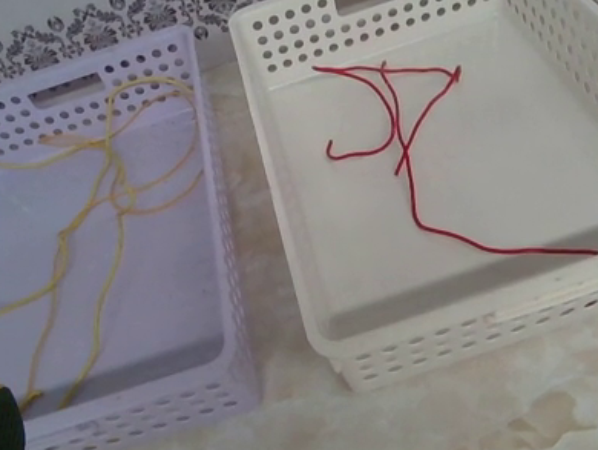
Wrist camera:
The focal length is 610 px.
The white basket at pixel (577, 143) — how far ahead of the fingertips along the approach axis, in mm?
349 mm.
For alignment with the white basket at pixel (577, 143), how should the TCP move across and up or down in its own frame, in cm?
19.2 cm right / 8.6 cm down.
